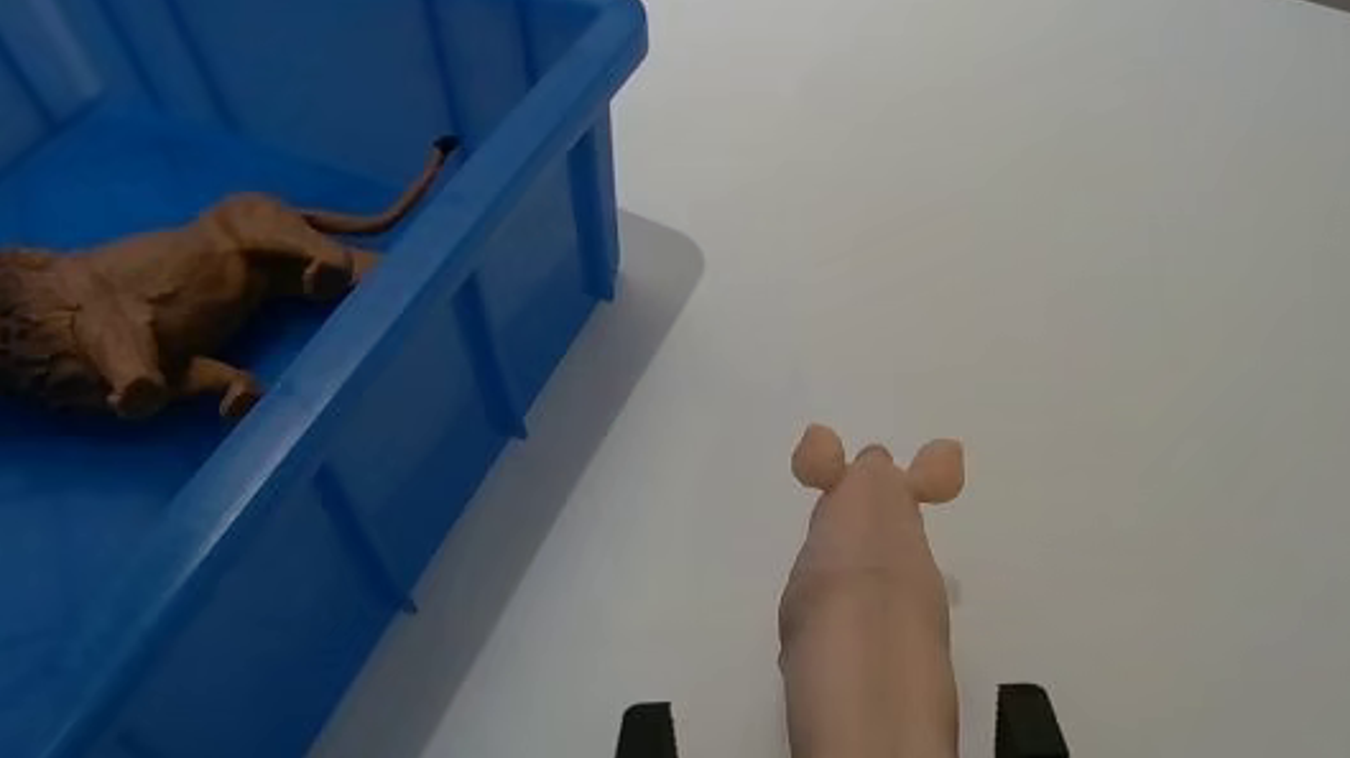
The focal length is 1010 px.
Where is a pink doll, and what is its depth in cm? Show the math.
Location: (871, 667)
Endpoints: (784, 681), (955, 681)
Apparent size = 955 - 784 = 171 px
True size ≈ 2.7 cm
Distance from the camera = focal length × true size / apparent size = 1010 × 2.7 / 171 = 15.9 cm
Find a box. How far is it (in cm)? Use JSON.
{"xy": [547, 14], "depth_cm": 21.3}
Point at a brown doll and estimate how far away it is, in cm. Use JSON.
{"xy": [174, 302], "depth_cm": 21.0}
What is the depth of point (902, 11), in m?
0.349
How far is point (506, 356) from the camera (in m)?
0.206
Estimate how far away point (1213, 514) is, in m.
0.239
